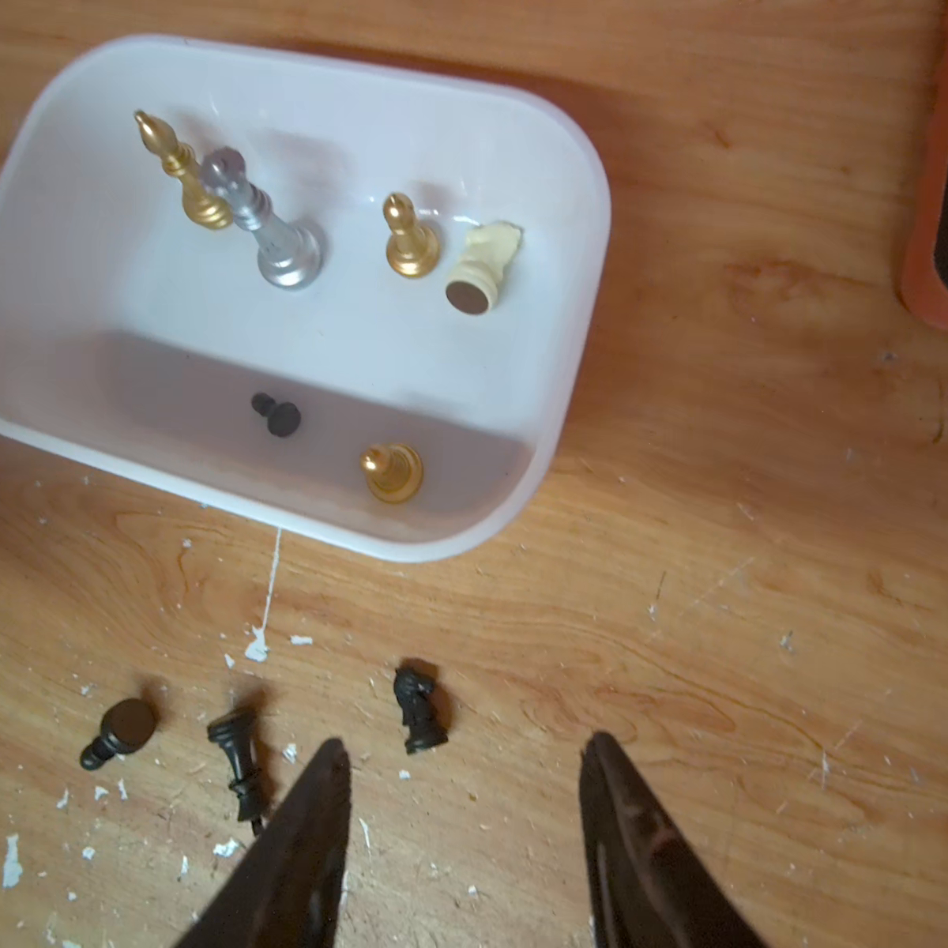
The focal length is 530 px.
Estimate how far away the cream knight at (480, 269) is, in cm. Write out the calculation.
True size ~ 4.5 cm
Edge pixels: (464, 313), (499, 221)
Size in pixels = sqrt((499 - 464)**2 + (313 - 221)**2) = 98 px
Depth = focal length * true size / size in pixels = 530 * 4.5 / 98 = 24.3 cm
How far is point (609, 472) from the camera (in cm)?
23.3
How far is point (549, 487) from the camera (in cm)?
23.5
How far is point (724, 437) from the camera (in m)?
0.229
